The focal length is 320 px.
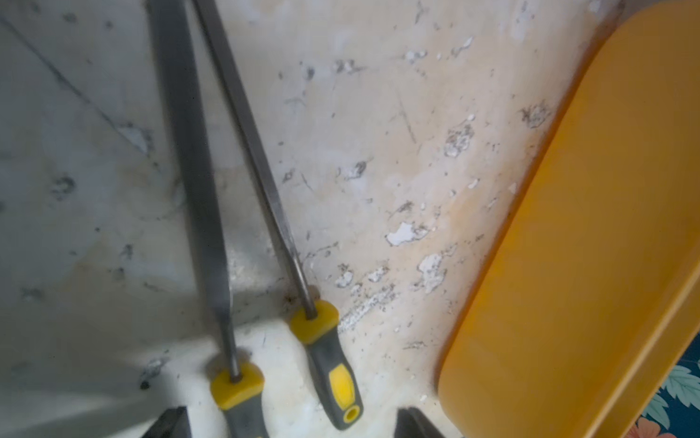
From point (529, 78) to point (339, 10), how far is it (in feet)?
0.329

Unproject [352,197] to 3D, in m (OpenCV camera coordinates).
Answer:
(0.000, -0.006, 0.110)

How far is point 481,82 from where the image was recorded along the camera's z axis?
13.4 centimetres

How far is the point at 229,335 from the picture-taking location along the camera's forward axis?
9.2 centimetres

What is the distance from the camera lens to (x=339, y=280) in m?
0.119

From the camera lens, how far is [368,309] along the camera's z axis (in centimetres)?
13.5

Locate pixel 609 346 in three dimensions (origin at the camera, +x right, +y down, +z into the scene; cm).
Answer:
(9.4, 4.5, 13.0)

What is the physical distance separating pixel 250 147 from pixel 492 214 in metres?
0.131

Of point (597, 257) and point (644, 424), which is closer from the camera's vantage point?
point (597, 257)

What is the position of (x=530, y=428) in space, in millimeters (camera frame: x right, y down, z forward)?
(75, 84, 142)

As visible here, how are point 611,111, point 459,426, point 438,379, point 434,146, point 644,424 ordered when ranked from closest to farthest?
point 434,146, point 611,111, point 459,426, point 438,379, point 644,424

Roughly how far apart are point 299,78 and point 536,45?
110mm

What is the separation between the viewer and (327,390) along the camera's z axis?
115 mm

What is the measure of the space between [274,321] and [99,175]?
2.63 inches

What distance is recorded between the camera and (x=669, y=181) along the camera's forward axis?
0.132 m

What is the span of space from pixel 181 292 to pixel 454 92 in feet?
0.372

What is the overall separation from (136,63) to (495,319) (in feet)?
0.576

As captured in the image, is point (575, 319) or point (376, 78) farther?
point (575, 319)

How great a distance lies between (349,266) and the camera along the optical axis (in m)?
0.120

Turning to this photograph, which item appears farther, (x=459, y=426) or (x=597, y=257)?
(x=459, y=426)

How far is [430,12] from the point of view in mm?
108

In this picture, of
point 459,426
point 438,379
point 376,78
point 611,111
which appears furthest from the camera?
point 438,379

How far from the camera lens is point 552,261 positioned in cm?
15.5
